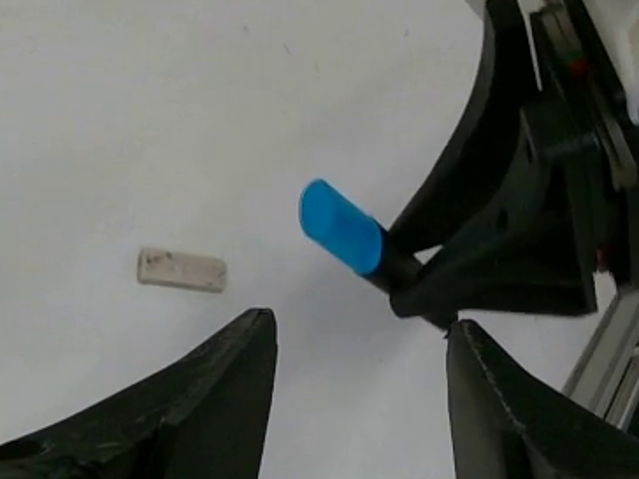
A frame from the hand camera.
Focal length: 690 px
Input: Depth difference? the spot at column 301, row 388 vs. the blue cap at column 343, row 223. Write numbers in words.
Output: Twenty centimetres.
Input: Please compute the straight-line distance between the blue cap at column 343, row 223 and the eraser at column 181, row 272. Write numbers in words.
Output: Twenty-one centimetres.
Input: i need the depth for the eraser at column 181, row 272
Write numbers in words.
Output: Forty-three centimetres.
Input: depth from camera for the spot at column 392, row 376
Write numbers in words.
Output: Forty-nine centimetres.
